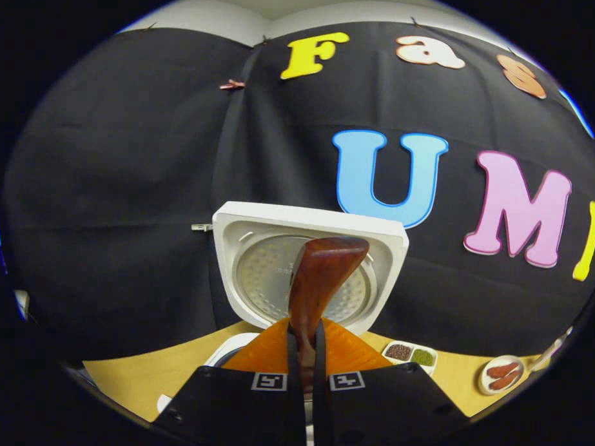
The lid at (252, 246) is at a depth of nine inches.
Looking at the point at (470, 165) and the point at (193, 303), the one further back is the point at (193, 303).
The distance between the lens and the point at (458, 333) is sixteen inches.
